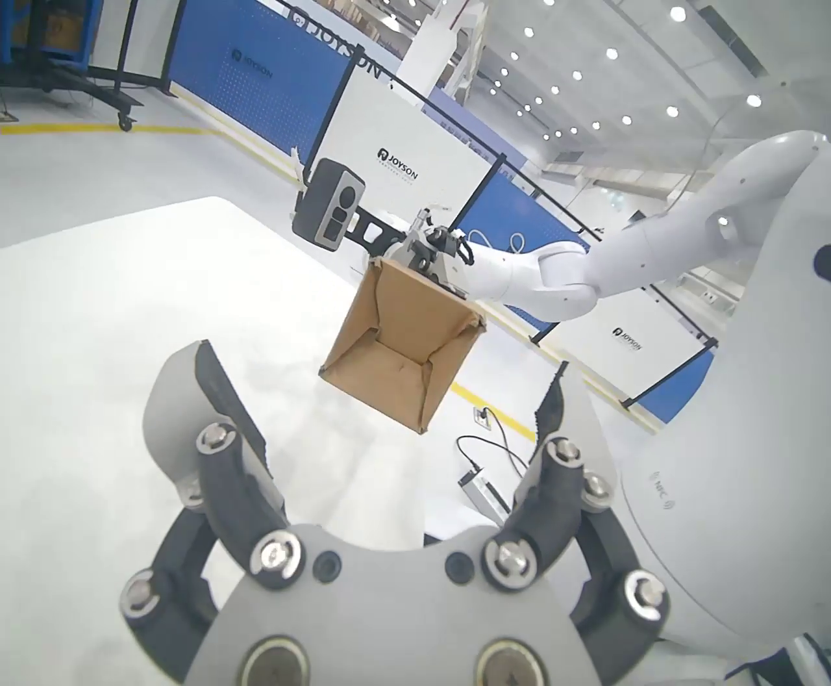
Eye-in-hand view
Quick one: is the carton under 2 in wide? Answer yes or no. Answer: No
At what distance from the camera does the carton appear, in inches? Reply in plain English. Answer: Around 8.3 in.
